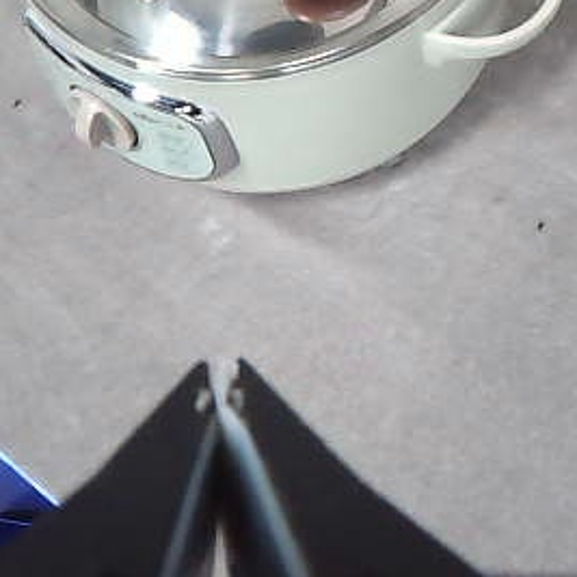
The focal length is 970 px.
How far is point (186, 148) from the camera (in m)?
0.447
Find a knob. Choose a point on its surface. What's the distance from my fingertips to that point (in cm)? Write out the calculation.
Where the fingertips would meet: pixel (221, 385), depth ~ 13.4 cm
Knob: pixel (102, 126), depth ~ 45.2 cm
Ahead = object depth - fingertip depth = 45.2 - 13.4 = 31.8 cm
Right of the fingertips ~ -5.6 cm
Down from the fingertips ~ -5.9 cm
Distance = sqrt(ahead**2 + right**2 + down**2) = sqrt(31.8**2 + (-5.6)**2 + (-5.9)**2) = 32.8 cm
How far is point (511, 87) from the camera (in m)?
0.525
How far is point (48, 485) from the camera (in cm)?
47.9
